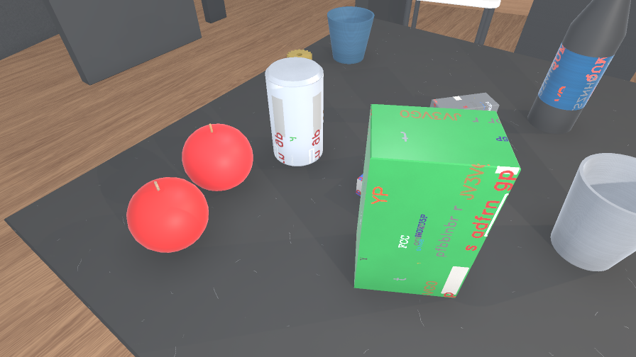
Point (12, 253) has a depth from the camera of 48.2 inches.
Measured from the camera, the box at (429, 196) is 10.0 inches away.
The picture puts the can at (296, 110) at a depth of 16.2 inches.
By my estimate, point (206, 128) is 16.2 inches from the camera.
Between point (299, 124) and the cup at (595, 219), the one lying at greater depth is point (299, 124).
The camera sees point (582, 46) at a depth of 17.5 inches.
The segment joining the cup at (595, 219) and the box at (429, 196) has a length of 7.0 inches.
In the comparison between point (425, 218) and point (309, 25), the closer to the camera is point (425, 218).
